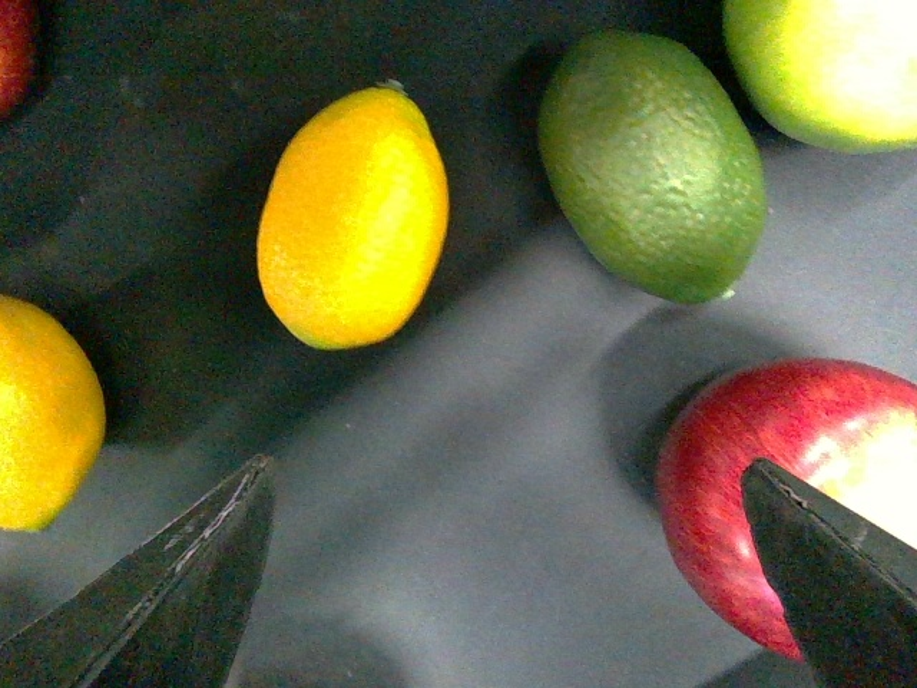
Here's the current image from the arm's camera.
- How big is the sideways gap from the hand to the lemon, and which way? In centimeters, please.
= left by 3.8
- To get my fingers lined up with the red apple, which way and how far do I move sideways? In centimeters, please.
= right by 6.4
- What's the depth of the yellow fruit in this frame? In centimeters, please. Leave out the unit.
= 19.6
- How far is it, along the gripper's heading, from the fingertips to the red apple? In centimeters, please. Leave out the unit.
= 4.0
- What vertical jog, in the end effector's frame, puts the fingertips in line with the lemon? In centimeters, please.
= up by 2.1
- Self-check: in my camera frame, up or down to aim at the red apple?
= down
